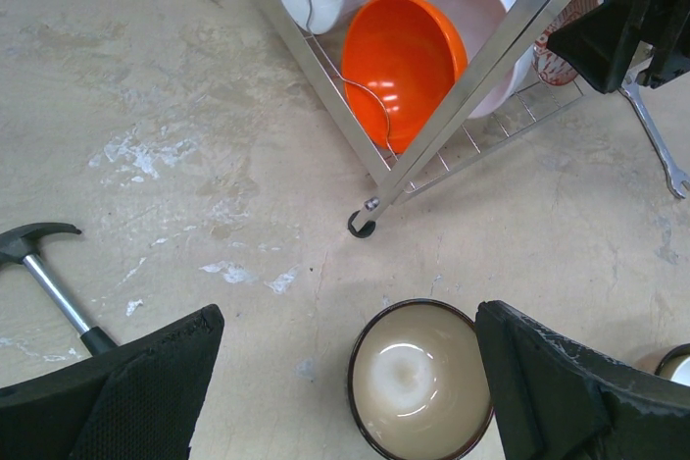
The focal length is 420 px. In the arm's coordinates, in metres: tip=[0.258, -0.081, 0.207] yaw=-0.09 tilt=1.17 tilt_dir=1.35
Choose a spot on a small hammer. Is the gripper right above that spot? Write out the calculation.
Small hammer: at (13, 249)
Where the gripper would land: (294, 348)
Error right in the image ≈ -0.190 m
Error up in the image ≈ 0.056 m
Image right, in the arm's axes = (cos(yaw), sin(yaw)) = (cos(-0.09), sin(-0.09)) = (0.996, -0.090)
Image up, in the arm's axes = (-sin(yaw), cos(yaw)) = (0.090, 0.996)
Move = error right * image right + error up * image up = -0.190 * (0.996, -0.090) + 0.056 * (0.090, 0.996) = (-0.184, 0.073) m
New position = tip + move = (0.258, -0.081) + (-0.184, 0.073) = (0.074, -0.008) m
Distance to move = sqrt((-0.184)^2 + 0.073^2) = 0.198 m
Lined up (within 0.02 m)? 0.198 >= 0.02, so no
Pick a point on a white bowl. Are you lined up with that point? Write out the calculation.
White bowl: at (477, 26)
Where the gripper would land: (294, 348)
Error right in the image ≈ 0.104 m
Error up in the image ≈ 0.221 m
Image right, in the arm's axes = (cos(yaw), sin(yaw)) = (cos(-0.09), sin(-0.09)) = (0.996, -0.090)
Image up, in the arm's axes = (-sin(yaw), cos(yaw)) = (0.090, 0.996)
Move = error right * image right + error up * image up = 0.104 * (0.996, -0.090) + 0.221 * (0.090, 0.996) = (0.123, 0.211) m
New position = tip + move = (0.258, -0.081) + (0.123, 0.211) = (0.381, 0.130) m
Distance to move = sqrt(0.123^2 + 0.211^2) = 0.244 m
Lined up (within 0.02 m)? 0.244 >= 0.02, so no
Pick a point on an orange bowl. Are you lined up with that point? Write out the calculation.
Orange bowl: at (405, 56)
Where the gripper would land: (294, 348)
Error right in the image ≈ 0.058 m
Error up in the image ≈ 0.208 m
Image right, in the arm's axes = (cos(yaw), sin(yaw)) = (cos(-0.09), sin(-0.09)) = (0.996, -0.090)
Image up, in the arm's axes = (-sin(yaw), cos(yaw)) = (0.090, 0.996)
Move = error right * image right + error up * image up = 0.058 * (0.996, -0.090) + 0.208 * (0.090, 0.996) = (0.076, 0.202) m
New position = tip + move = (0.258, -0.081) + (0.076, 0.202) = (0.334, 0.121) m
Distance to move = sqrt(0.076^2 + 0.202^2) = 0.216 m
Lined up (within 0.02 m)? 0.216 >= 0.02, so no
